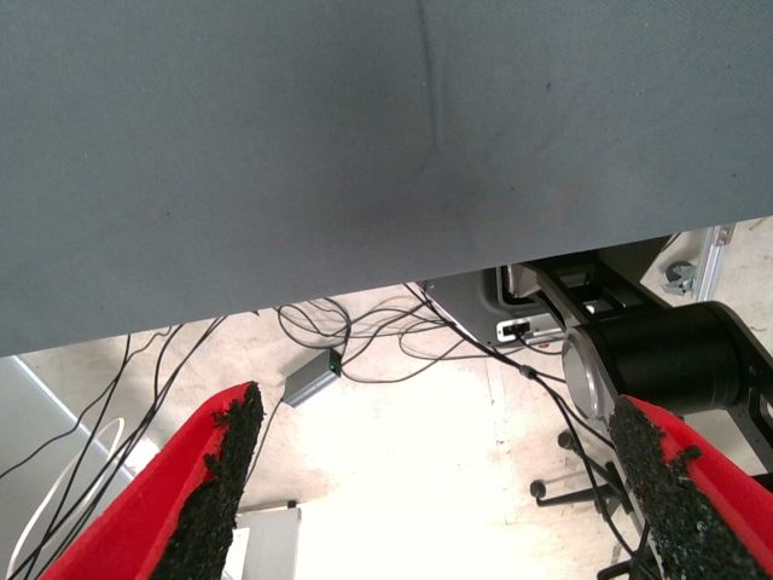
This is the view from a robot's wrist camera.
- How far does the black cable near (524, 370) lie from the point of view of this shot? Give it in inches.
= 28.4
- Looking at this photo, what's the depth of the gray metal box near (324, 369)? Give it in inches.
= 55.6
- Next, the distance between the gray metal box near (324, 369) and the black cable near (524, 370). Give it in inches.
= 32.0
